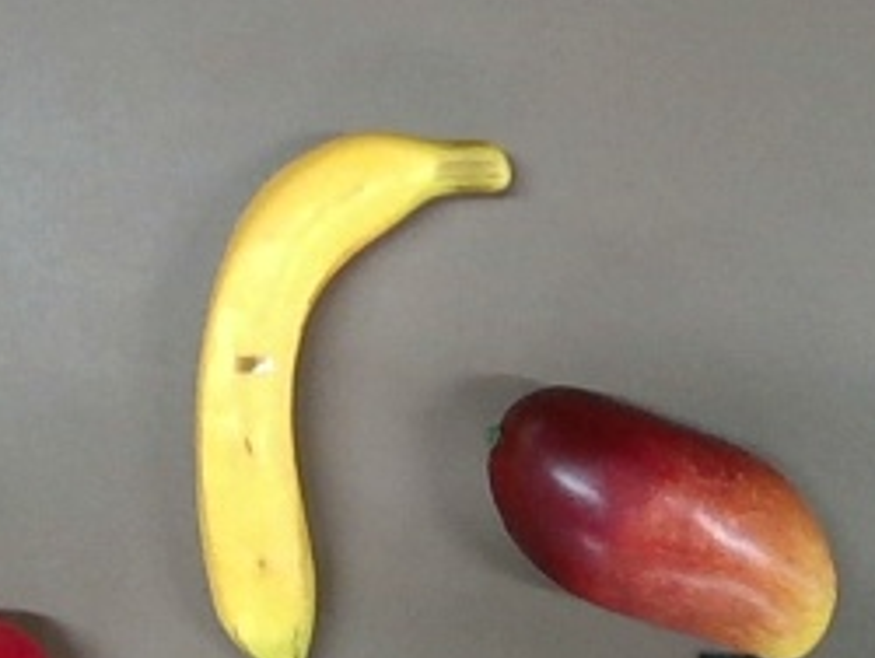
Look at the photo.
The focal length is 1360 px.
Q1. If I exchange the positions of the mango and the banana, which way does the mango travel in this photo, left or right?
A. left
B. right
A1. A. left

Q2. Which half of a mirrored copy of this photo contains the mango, right or left?
A. left
B. right
A2. A. left

Q3. With y pointing up, when moving the mouse from the banana to the mango, is the vertical offset positive or negative?
A. positive
B. negative
A3. B. negative

